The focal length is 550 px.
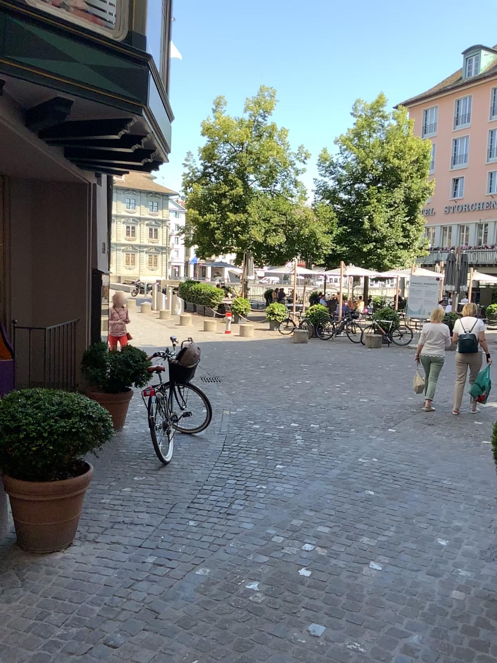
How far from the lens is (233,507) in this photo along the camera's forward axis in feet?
14.2

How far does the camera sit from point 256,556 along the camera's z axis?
3.53 meters

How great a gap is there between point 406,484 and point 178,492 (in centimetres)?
204

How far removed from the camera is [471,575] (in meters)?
3.38

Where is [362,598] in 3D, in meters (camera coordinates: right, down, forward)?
(0.63, 1.50, 3.08)

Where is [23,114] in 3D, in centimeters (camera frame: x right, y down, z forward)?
(-174, -166, 424)

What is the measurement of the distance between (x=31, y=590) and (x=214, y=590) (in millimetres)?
1014

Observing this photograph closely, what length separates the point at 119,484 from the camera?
475 cm

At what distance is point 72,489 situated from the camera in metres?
3.45

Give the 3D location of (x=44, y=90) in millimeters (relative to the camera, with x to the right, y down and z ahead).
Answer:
(-1445, -1678, 3879)

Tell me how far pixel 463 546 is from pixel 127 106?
13.4 ft

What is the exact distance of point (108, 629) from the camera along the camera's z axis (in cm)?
271

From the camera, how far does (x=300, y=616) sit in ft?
9.45

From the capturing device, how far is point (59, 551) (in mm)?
3488

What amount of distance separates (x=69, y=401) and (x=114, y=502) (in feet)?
3.85

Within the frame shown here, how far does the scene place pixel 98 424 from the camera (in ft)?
11.8
